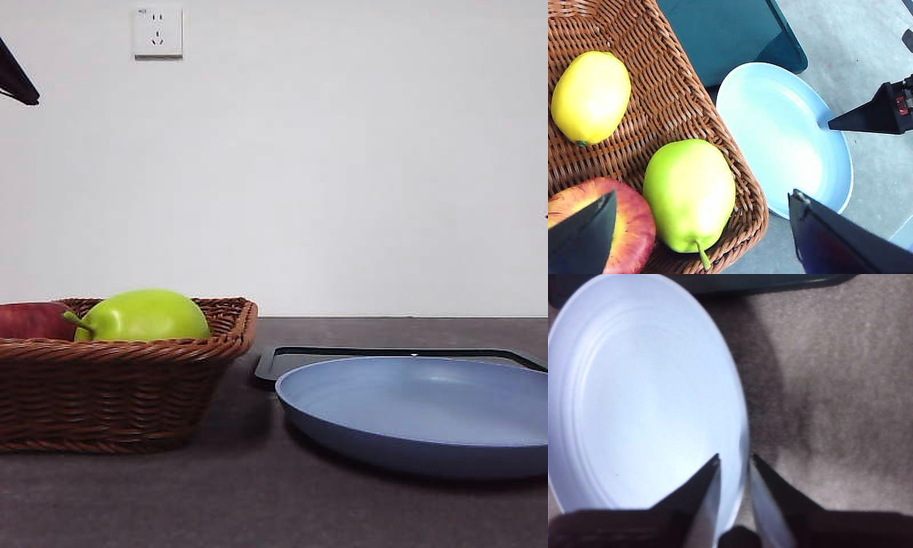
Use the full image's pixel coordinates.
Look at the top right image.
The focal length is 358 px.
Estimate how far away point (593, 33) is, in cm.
35.6
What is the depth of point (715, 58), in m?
0.436
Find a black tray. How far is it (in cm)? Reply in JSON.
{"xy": [715, 18], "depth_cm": 46.9}
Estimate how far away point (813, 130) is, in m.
0.473
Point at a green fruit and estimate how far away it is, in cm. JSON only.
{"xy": [689, 193], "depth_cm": 24.4}
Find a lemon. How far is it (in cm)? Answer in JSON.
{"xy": [590, 96], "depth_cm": 26.0}
